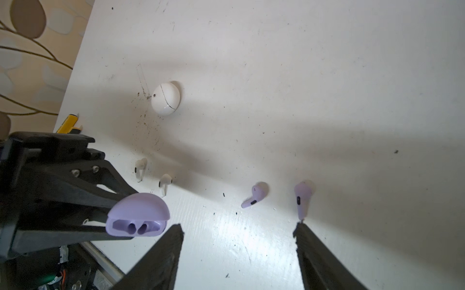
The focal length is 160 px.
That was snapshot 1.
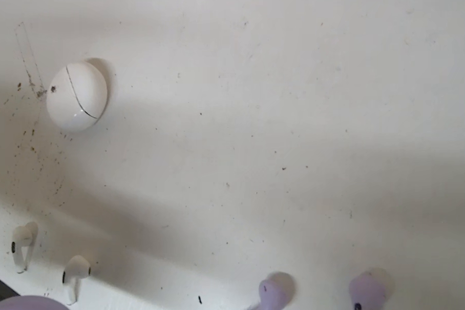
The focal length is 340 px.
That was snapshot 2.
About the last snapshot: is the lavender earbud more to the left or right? right
